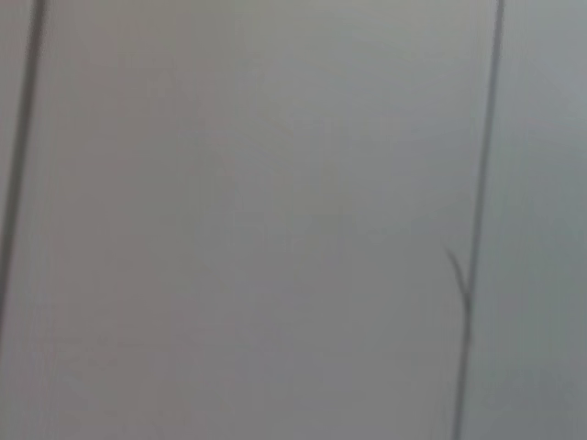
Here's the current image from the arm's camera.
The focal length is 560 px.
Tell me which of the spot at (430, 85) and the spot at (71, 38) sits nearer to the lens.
the spot at (71, 38)

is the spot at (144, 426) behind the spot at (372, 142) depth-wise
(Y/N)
N

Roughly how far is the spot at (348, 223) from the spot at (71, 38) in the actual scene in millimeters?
approx. 249 millimeters

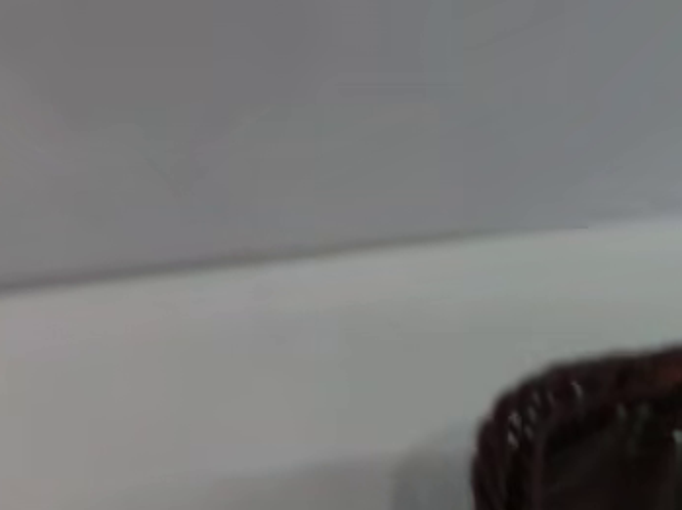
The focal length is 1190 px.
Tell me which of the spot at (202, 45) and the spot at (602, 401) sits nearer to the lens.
the spot at (602, 401)

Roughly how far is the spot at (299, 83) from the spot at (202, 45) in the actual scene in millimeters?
approx. 39 millimeters

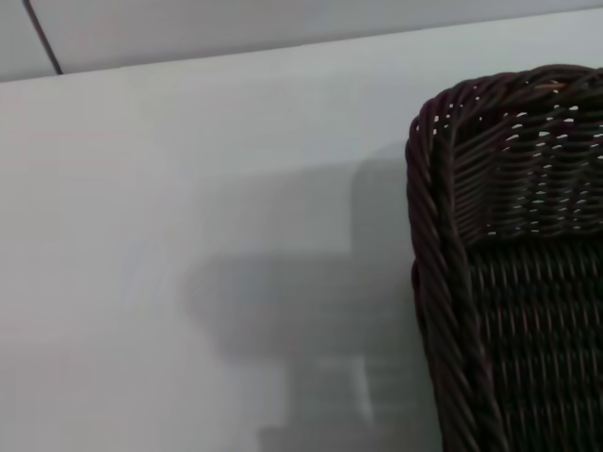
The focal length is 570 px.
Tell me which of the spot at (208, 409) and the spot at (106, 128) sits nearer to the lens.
the spot at (208, 409)

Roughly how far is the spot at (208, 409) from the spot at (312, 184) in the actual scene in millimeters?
approx. 133 millimeters

